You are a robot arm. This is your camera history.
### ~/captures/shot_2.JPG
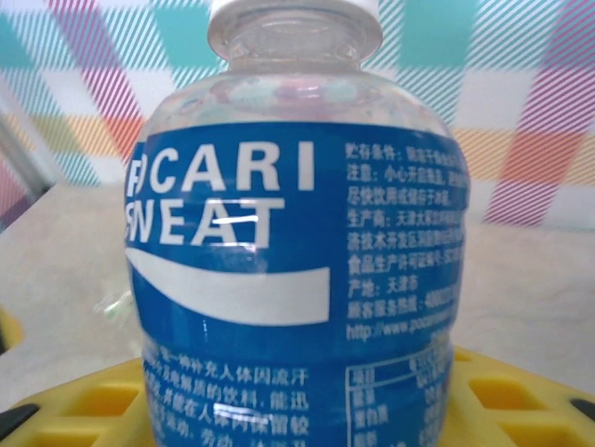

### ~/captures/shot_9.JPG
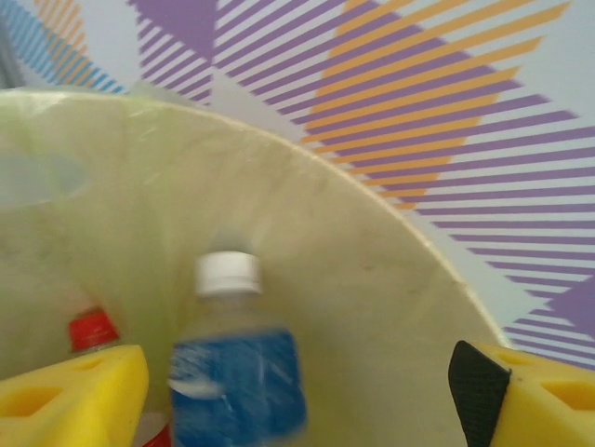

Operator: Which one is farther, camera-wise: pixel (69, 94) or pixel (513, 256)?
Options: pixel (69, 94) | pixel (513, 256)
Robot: pixel (513, 256)
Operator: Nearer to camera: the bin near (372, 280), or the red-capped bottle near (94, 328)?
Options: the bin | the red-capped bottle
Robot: the bin
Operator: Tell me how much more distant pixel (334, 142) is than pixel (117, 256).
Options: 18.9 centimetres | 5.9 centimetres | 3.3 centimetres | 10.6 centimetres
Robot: 3.3 centimetres
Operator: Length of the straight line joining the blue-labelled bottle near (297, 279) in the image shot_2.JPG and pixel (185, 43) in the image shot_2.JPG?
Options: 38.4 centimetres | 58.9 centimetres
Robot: 58.9 centimetres
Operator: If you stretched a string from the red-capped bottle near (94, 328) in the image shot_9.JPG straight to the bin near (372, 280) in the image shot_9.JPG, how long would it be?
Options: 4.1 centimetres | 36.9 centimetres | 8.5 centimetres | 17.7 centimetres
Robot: 17.7 centimetres
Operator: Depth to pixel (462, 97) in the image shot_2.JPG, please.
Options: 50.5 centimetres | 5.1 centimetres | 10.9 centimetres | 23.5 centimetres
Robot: 50.5 centimetres
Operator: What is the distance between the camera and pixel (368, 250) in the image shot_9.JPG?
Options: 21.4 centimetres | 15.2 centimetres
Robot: 15.2 centimetres
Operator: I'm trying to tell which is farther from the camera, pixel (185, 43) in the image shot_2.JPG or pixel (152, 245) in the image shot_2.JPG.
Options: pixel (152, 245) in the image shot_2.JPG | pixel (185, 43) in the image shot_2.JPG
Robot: pixel (185, 43) in the image shot_2.JPG
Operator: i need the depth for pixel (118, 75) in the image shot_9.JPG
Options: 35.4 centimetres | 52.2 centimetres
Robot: 35.4 centimetres
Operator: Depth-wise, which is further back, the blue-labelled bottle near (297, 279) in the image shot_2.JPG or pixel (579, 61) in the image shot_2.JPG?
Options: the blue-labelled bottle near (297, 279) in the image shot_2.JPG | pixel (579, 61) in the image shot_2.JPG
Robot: pixel (579, 61) in the image shot_2.JPG
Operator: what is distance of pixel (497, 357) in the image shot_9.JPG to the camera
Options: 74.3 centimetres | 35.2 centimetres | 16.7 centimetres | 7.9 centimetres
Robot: 7.9 centimetres
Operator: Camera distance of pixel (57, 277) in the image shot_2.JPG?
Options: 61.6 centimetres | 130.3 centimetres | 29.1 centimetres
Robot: 61.6 centimetres
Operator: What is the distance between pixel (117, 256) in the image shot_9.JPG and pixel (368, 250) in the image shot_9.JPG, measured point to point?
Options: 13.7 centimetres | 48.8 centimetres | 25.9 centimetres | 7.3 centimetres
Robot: 13.7 centimetres
